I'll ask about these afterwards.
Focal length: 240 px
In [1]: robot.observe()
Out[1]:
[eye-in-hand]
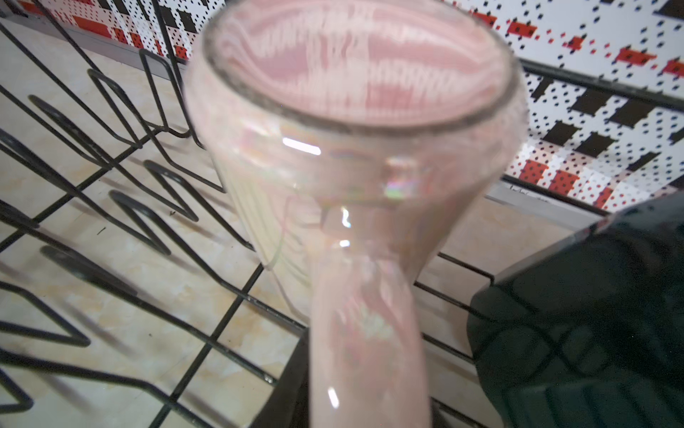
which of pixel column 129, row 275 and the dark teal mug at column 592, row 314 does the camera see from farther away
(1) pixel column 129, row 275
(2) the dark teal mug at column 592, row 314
1
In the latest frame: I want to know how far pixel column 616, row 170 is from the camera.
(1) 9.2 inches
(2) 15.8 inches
1
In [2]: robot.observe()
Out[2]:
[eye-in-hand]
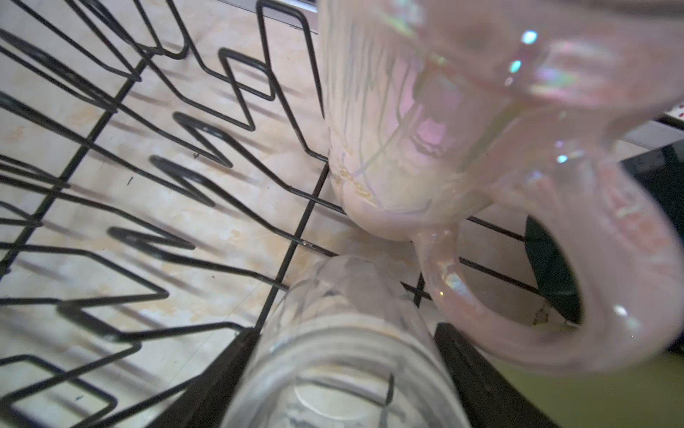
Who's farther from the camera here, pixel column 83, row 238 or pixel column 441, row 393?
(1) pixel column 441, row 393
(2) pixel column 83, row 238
2
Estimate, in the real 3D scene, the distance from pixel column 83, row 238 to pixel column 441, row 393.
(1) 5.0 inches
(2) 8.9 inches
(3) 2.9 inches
2
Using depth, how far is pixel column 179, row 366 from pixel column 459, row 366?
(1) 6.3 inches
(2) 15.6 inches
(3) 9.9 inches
1
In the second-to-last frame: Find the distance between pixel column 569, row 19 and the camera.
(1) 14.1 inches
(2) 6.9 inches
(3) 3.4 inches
2
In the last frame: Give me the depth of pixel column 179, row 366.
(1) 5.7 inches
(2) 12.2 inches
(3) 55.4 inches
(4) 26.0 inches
1
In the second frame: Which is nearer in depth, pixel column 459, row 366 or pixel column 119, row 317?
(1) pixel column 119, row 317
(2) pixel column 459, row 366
2
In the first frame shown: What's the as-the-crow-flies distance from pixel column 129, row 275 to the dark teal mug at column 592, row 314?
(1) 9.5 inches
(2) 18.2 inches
1
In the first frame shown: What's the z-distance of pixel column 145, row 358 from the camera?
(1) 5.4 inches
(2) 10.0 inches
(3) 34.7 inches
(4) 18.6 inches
1
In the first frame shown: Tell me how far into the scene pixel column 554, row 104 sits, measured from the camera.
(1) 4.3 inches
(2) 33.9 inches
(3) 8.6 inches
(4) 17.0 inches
3
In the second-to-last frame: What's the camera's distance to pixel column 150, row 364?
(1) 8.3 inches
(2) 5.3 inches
2
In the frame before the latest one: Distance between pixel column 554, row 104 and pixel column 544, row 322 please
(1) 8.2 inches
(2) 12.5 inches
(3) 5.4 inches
1
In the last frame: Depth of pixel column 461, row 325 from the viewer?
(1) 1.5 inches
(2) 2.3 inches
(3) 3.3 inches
3
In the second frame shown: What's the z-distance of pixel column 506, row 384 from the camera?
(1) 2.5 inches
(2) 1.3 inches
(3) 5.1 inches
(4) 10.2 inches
1
